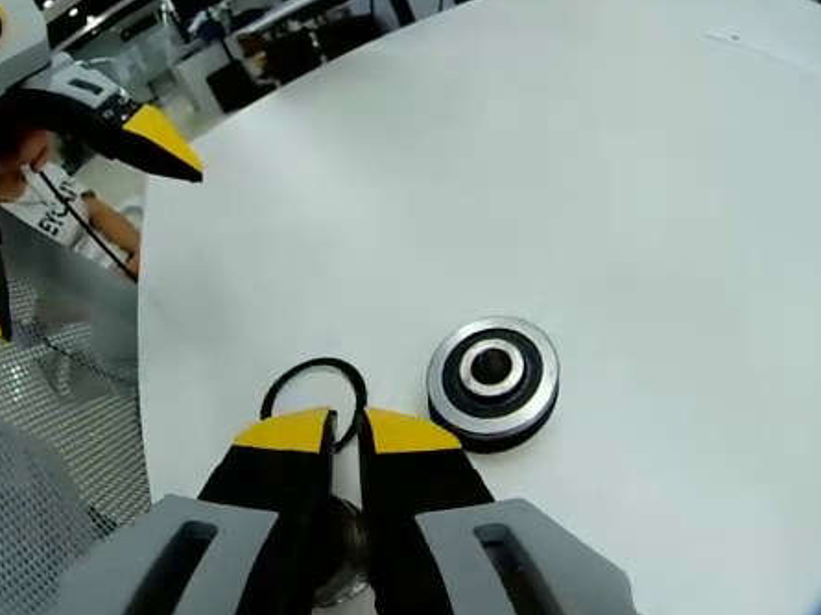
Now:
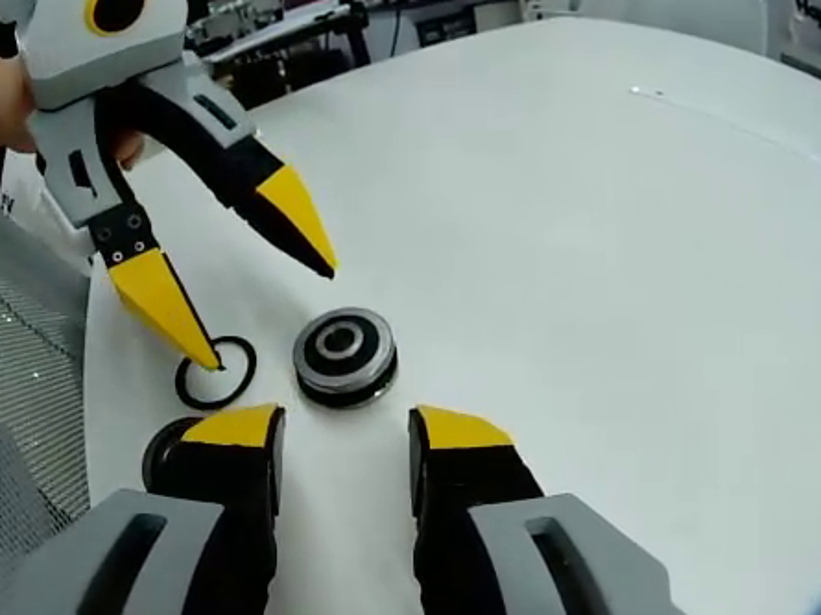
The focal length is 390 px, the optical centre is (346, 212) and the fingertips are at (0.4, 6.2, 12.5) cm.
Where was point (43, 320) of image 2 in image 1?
[86, 338]
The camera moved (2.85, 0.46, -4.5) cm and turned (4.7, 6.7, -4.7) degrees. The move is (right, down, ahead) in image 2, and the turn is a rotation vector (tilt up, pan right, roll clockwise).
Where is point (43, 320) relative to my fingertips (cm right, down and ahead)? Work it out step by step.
In image 1: (86, 338)
Lens distortion: too large to triangulate
Depth ≈ 20.6 cm
Right of the camera ≈ -21.3 cm
Down from the camera ≈ 7.6 cm
Offset = (right, down, depth) - fingertips = (-21.3, 7.6, 20.6) - (0.4, 6.2, 12.5) = (-21.7, 1.4, 8.1) cm
Between the fingers? no
